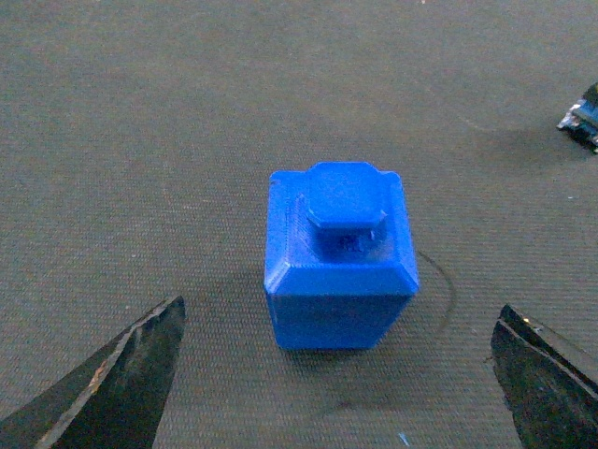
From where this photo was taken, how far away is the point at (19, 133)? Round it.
25 cm
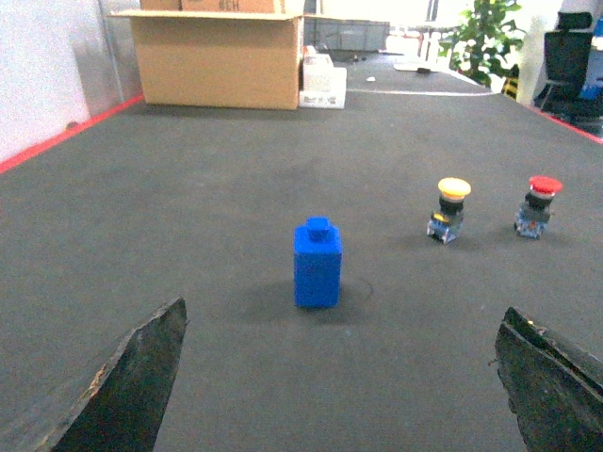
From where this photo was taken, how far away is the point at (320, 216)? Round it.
57 cm
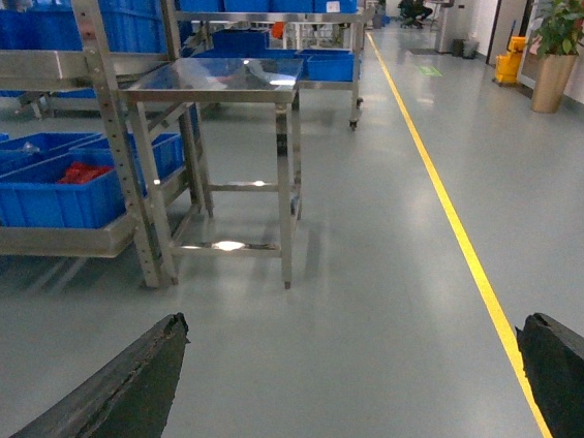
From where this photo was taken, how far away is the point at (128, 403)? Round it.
7 cm
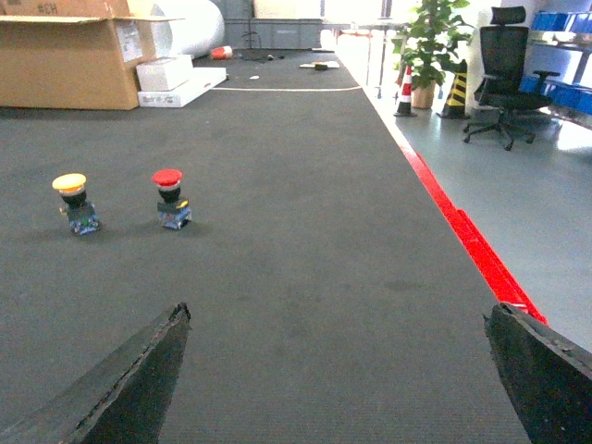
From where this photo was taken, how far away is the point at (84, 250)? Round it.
49 cm
